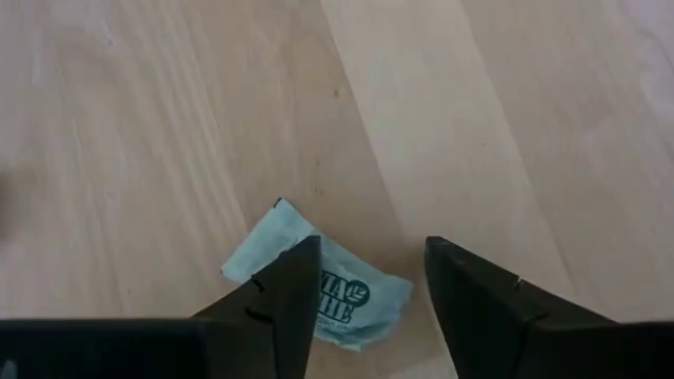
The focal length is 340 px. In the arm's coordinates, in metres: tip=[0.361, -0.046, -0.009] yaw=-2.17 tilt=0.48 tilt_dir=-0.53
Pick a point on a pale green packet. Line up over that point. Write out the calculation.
Pale green packet: pixel (365, 295)
Going straight down, the gripper lands at: (372, 248)
Gap right in the image ≈ -0.003 m
Gap up in the image ≈ -0.014 m
Image right, in the arm's axes = (cos(yaw), sin(yaw)) = (cos(-2.17), sin(-2.17)) = (-0.564, -0.826)
Image up, in the arm's axes = (-sin(yaw), cos(yaw)) = (0.826, -0.564)
Move = gap right × image right + gap up × image up = -0.003 × (-0.564, -0.826) + (-0.014) × (0.826, -0.564) = (-0.010, 0.010) m
Goal = tip + move = (0.361, -0.046) + (-0.010, 0.010) = (0.351, -0.036) m
Distance to move = √((-0.010)² + 0.010²) = 0.014 m
Lined up before the move (within 0.02 m)? 0.014 < 0.02, so yes
